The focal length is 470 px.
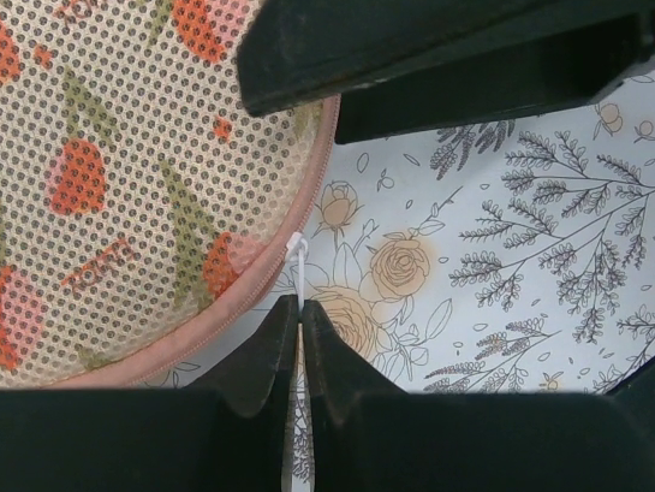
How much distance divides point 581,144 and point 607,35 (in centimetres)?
10.7

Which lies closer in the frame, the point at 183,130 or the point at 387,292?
the point at 183,130

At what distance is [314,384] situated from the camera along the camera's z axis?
8.4 cm

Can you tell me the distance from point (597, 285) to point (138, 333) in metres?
0.206

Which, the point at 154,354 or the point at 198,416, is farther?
the point at 154,354

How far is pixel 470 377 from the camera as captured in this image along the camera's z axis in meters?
0.222

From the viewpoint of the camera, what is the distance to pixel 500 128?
21.2 cm

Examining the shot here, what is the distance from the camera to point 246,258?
0.456 feet

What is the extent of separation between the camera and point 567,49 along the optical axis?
0.140m

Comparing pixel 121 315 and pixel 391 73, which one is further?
pixel 121 315

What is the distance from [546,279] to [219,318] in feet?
0.531

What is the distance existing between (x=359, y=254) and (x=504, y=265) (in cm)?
6.8

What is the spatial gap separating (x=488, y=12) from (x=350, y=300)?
0.486 feet

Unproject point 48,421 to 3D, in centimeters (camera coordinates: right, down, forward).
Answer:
(-1.9, 1.2, 3.1)

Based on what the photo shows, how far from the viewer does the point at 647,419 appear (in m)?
0.242

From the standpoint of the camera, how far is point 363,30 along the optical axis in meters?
0.082

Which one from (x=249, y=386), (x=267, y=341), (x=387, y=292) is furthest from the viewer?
(x=387, y=292)

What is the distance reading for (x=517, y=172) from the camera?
0.707 ft

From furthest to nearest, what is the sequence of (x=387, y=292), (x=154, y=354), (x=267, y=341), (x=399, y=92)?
(x=387, y=292) → (x=399, y=92) → (x=154, y=354) → (x=267, y=341)

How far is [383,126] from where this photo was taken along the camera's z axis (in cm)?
15.5

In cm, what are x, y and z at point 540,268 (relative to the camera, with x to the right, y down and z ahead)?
(9.8, 1.1, 22.2)

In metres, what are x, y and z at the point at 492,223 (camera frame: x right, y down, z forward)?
(0.074, -0.010, 0.216)
